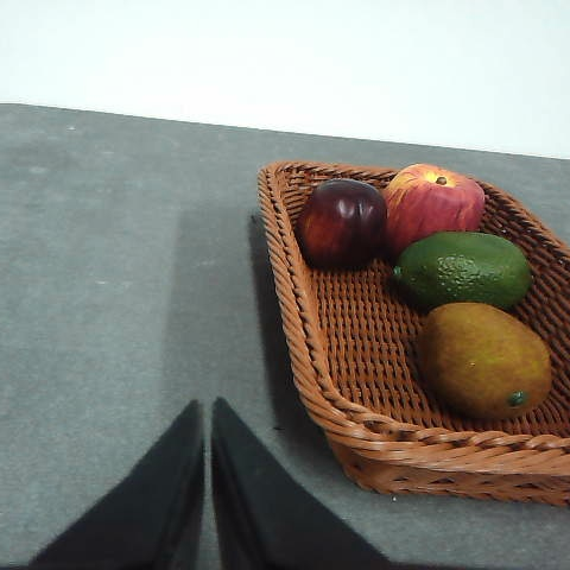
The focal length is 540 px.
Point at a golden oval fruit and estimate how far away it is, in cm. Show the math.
Position in the image: (482, 358)
Edges: (485, 304), (485, 418)
Size in pixels = 418 - 304 = 114 px
True size ≈ 5.9 cm
Depth = focal length * true size / size in pixels = 540 * 5.9 / 114 = 27.9 cm
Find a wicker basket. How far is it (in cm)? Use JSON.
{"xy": [295, 308], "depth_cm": 26.4}
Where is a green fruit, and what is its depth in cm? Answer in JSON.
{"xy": [462, 271], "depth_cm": 32.7}
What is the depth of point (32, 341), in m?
0.311
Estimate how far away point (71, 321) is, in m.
0.331
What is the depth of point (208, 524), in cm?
22.5
